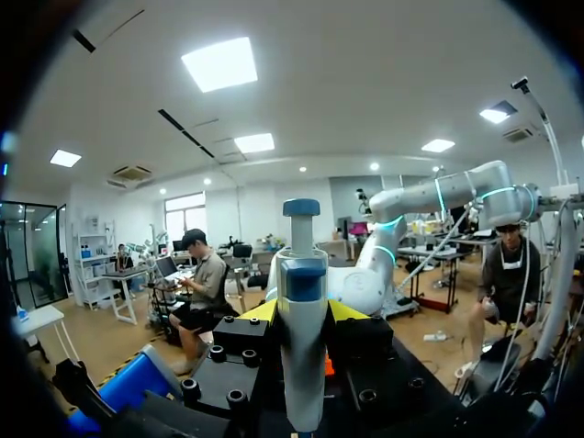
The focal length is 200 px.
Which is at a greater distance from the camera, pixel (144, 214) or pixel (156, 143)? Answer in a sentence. Between pixel (144, 214) and pixel (156, 143), the object deeper in the scene is pixel (144, 214).
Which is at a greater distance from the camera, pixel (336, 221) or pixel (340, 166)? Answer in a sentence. Between pixel (336, 221) and pixel (340, 166), the object deeper in the scene is pixel (336, 221).
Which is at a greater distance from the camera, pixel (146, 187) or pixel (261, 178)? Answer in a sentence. Between pixel (146, 187) and pixel (261, 178), the object deeper in the scene is pixel (261, 178).
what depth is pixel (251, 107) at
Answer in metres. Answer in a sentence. The z-distance from the camera to pixel (251, 107) is 2.05 metres.
